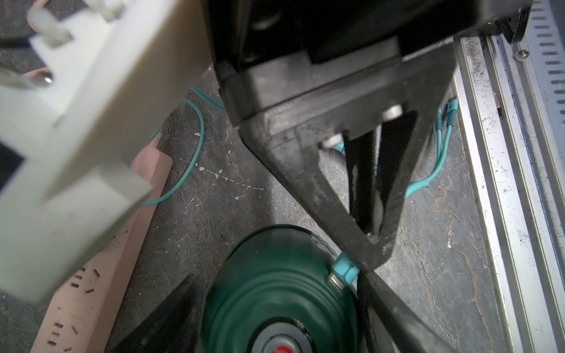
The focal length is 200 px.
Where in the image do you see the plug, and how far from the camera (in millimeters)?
[344,271], 83 millimeters

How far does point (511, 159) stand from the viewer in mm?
206

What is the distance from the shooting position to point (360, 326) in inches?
3.23

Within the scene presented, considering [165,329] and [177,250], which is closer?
[165,329]

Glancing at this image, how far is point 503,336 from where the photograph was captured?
17.8 centimetres

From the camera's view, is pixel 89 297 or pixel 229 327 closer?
pixel 229 327

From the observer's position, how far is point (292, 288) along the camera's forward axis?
0.077m

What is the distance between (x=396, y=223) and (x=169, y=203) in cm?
20.3

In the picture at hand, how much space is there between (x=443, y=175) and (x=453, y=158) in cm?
2.2

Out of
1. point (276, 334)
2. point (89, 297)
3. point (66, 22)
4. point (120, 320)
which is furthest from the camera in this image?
point (120, 320)

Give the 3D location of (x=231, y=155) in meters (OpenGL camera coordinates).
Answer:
(-0.053, 0.014, -0.210)

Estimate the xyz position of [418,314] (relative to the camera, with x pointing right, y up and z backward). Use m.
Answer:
(0.126, -0.126, -0.182)

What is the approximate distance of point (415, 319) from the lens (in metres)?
0.068

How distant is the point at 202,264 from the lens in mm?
192

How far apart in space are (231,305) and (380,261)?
2.43 inches

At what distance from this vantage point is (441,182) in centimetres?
20.3

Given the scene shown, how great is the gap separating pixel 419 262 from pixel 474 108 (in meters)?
0.169

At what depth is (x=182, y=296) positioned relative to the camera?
78 mm
